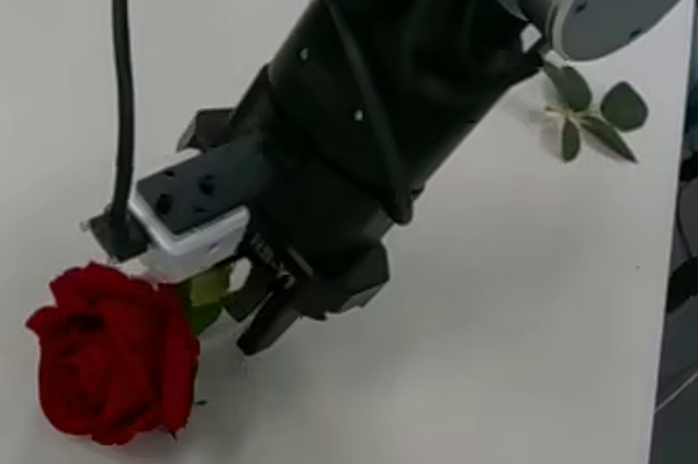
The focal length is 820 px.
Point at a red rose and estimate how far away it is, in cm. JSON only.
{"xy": [105, 352], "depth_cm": 33.7}
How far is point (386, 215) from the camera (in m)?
0.359
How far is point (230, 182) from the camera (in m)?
0.327
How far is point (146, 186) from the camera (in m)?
0.311
